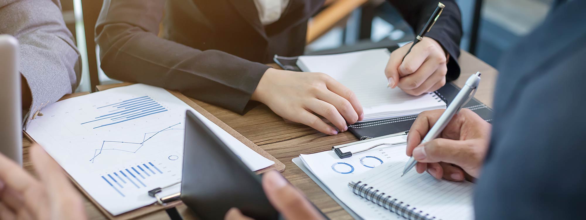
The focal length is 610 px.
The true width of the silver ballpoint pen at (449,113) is ten millimetres.
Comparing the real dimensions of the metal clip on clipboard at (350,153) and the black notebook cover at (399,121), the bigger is the black notebook cover.
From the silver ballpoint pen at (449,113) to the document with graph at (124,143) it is three hundred ninety-four millimetres.
